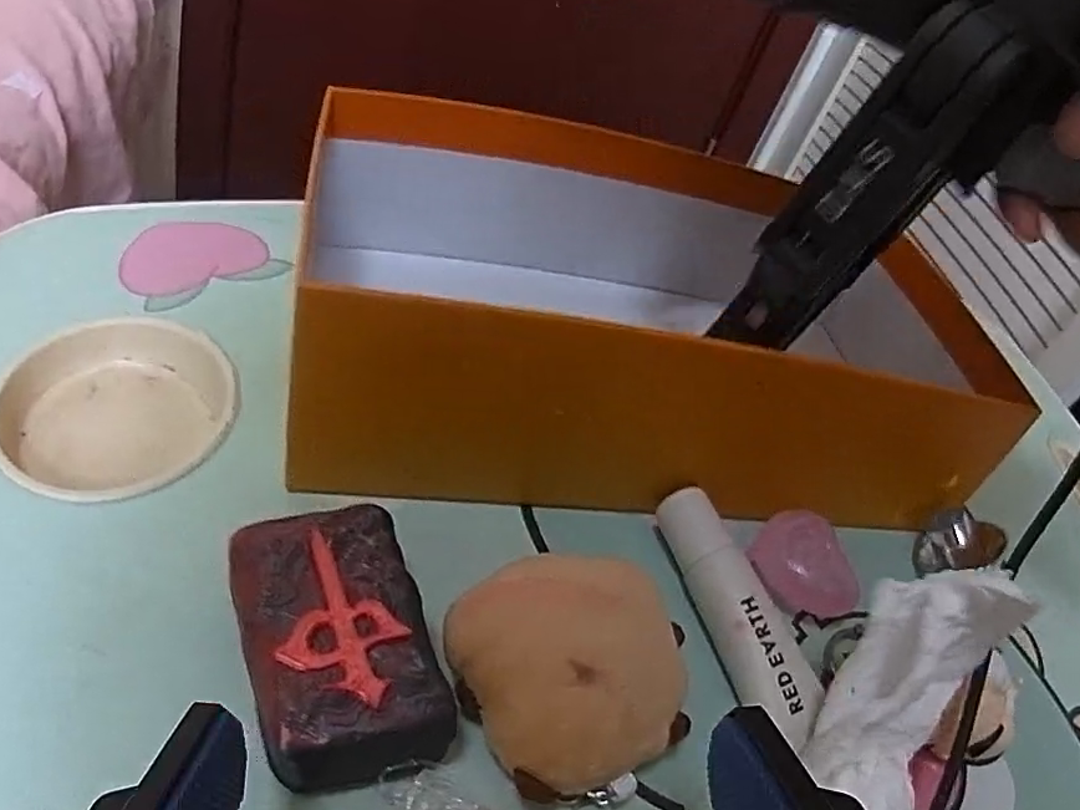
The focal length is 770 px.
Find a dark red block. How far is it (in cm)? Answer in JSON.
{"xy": [355, 698], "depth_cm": 14.1}
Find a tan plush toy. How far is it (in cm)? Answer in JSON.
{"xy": [563, 648], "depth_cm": 15.3}
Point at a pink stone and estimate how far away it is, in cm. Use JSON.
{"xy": [798, 558], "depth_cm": 21.3}
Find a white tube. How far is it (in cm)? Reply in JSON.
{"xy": [749, 631], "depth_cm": 18.9}
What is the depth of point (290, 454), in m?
0.19
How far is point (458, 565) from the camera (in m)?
0.20
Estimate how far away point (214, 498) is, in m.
0.20
